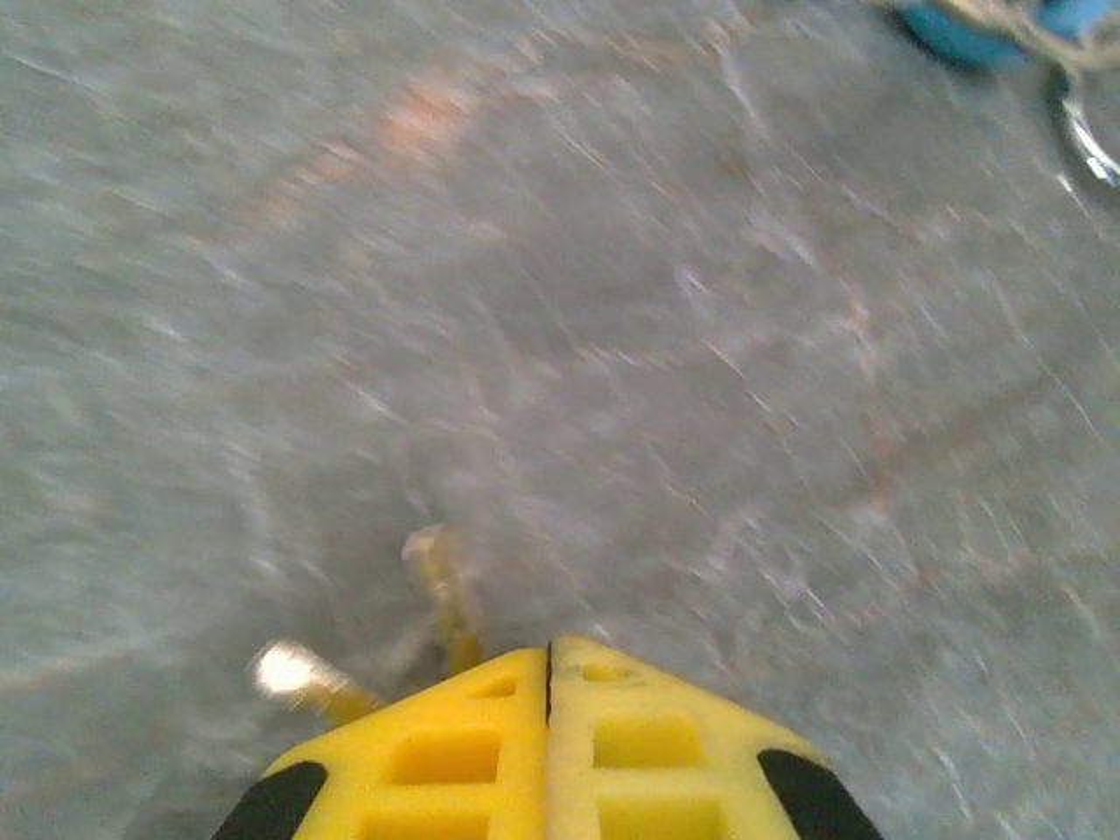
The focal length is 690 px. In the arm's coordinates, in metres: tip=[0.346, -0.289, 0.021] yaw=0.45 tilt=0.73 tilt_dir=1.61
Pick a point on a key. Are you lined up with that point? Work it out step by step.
Key: pixel (305, 672)
Going straight down, the gripper lands at: (544, 669)
Gap right in the picture ≈ -0.033 m
Gap up in the picture ≈ 0.001 m
Picture right, in the arm's axes = (cos(yaw), sin(yaw)) = (cos(0.45), sin(0.45)) = (0.900, 0.435)
Picture up, in the arm's axes = (-sin(yaw), cos(yaw)) = (-0.435, 0.900)
Move = gap right × picture right + gap up × picture up = -0.033 × (0.900, 0.435) + 0.001 × (-0.435, 0.900) = (-0.030, -0.013) m
Target = tip + move = (0.346, -0.289) + (-0.030, -0.013) = (0.316, -0.302) m
Distance to move = √((-0.030)² + (-0.013)²) = 0.033 m
Lined up (within 0.02 m)? 0.033 ≥ 0.02, so no
